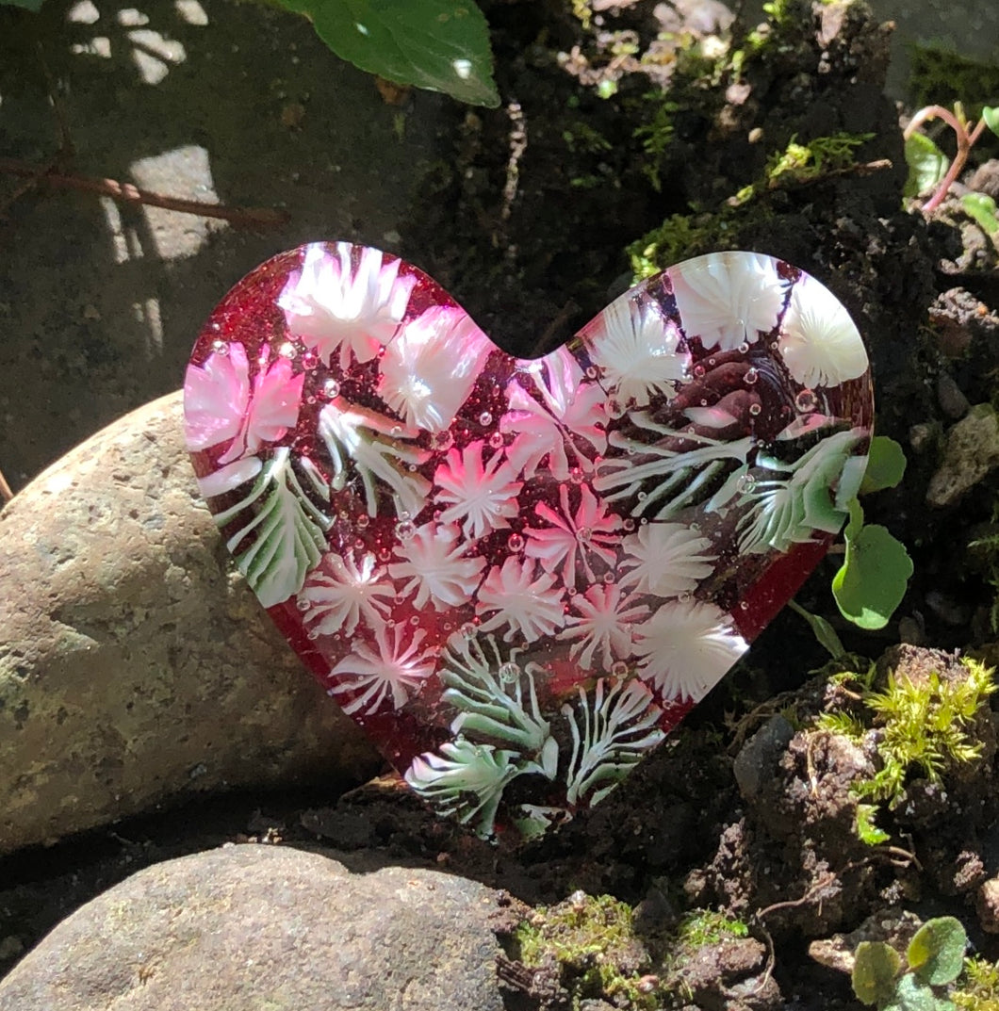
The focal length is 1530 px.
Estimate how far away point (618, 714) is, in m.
0.171
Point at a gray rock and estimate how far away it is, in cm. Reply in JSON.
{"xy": [761, 757], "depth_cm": 16.5}
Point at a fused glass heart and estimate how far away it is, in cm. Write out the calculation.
Pixel: (524, 506)
Edges: (216, 515), (852, 496)
Apparent size = √((852 - 216)² + (515 - 496)²) = 636 px
Physical size ≈ 7.0 cm
Depth = focal length · physical size / apparent size = 1530 · 7.0 / 636 = 16.8 cm
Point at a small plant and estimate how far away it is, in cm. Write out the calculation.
Pixel: (873, 549)
Edges: (864, 627), (883, 435)
Apparent size = √((883 - 864)² + (627 - 435)²) = 193 px
Physical size ≈ 2.2 cm
Depth = focal length · physical size / apparent size = 1530 · 2.2 / 193 = 17.4 cm
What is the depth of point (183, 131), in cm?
20.3
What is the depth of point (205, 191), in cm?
20.2
